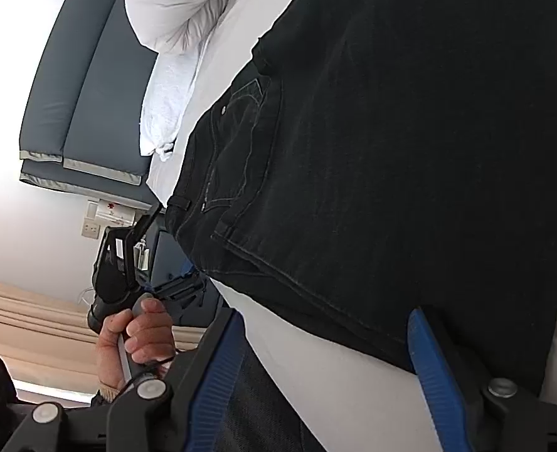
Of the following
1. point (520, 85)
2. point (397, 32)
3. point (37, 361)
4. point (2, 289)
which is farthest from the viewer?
point (2, 289)

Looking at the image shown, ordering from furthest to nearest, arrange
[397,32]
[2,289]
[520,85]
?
[2,289] > [397,32] > [520,85]

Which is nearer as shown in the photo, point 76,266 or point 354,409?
point 354,409

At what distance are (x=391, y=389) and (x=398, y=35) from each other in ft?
0.465

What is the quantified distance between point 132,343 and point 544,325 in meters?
0.435

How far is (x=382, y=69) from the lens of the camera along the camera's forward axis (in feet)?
0.499

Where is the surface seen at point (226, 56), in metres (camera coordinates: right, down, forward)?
(-0.097, -0.296, 0.627)

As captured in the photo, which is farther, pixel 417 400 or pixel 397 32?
pixel 397 32

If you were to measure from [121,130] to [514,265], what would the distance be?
5.203 ft

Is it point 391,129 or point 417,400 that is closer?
point 417,400

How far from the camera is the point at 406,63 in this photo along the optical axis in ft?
0.455

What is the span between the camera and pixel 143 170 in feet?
4.897

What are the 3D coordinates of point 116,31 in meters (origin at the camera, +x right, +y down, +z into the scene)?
(-0.711, -0.805, 1.379)

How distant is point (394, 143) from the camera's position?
0.143 meters

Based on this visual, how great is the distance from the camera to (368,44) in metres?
0.159

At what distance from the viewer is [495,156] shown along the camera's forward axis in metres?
0.101

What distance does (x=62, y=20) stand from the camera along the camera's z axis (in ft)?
4.319

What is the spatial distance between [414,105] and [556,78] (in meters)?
0.059

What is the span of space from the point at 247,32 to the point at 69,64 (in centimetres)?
126.2

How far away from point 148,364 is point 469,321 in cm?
39.9

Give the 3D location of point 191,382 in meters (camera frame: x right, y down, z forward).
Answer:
(-0.021, 0.037, 0.085)

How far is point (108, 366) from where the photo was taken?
417mm

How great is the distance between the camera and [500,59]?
100 mm
